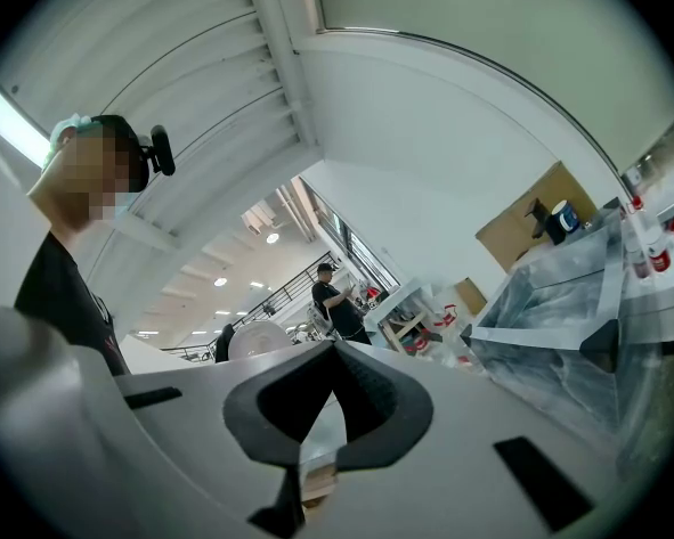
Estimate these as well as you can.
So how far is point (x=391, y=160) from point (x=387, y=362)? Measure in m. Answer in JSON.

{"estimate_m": 1.28}

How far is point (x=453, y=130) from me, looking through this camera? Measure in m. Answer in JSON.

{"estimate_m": 0.54}

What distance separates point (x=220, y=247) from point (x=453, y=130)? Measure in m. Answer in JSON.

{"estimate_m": 6.58}

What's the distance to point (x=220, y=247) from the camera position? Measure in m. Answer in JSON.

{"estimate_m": 5.29}

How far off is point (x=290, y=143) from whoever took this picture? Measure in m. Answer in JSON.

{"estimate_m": 1.71}

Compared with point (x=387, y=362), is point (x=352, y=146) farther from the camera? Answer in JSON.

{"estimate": true}

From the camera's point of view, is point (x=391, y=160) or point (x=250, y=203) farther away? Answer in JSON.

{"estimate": "point (x=250, y=203)"}

